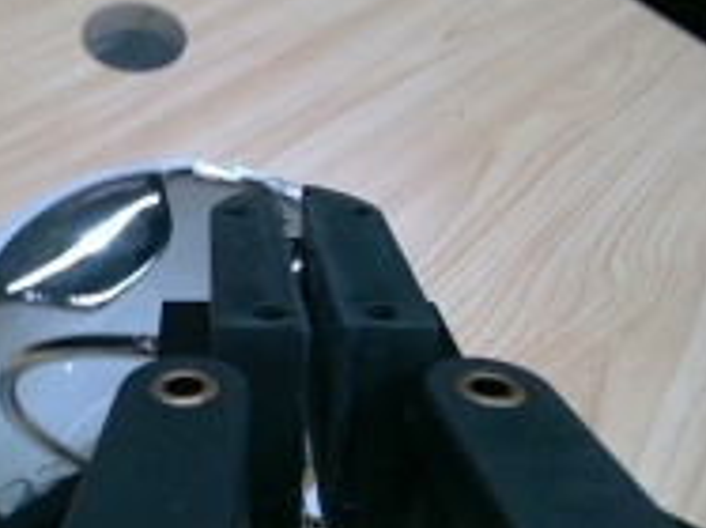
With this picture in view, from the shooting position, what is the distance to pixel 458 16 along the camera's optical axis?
17.15 inches

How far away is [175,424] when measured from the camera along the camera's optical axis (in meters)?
0.067

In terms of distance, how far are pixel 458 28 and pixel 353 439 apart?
37.7 cm

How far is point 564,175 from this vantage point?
38.8 centimetres

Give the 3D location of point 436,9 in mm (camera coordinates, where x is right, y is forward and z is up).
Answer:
(42, 434, 133)

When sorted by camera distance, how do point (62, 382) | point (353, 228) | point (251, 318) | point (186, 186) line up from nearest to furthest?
1. point (251, 318)
2. point (353, 228)
3. point (62, 382)
4. point (186, 186)

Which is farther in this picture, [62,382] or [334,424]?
[62,382]

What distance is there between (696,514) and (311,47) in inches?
9.82

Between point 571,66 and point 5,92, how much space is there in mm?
279

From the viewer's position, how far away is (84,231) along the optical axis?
0.171 m

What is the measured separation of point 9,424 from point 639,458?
0.235 meters

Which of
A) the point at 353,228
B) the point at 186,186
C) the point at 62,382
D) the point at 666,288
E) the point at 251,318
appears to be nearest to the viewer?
the point at 251,318

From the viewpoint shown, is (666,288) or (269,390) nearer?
(269,390)

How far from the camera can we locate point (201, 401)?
7.0 cm

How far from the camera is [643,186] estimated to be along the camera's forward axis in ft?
1.300

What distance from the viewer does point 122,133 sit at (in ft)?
1.110

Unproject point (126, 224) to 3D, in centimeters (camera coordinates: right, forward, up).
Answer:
(-5.0, 17.5, 0.9)

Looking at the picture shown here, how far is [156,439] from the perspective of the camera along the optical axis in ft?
0.212

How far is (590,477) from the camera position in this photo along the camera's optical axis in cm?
6.6

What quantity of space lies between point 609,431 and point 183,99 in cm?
21.7

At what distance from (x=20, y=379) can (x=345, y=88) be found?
25.9 centimetres

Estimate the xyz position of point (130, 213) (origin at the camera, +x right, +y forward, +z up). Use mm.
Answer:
(-49, 176, 11)
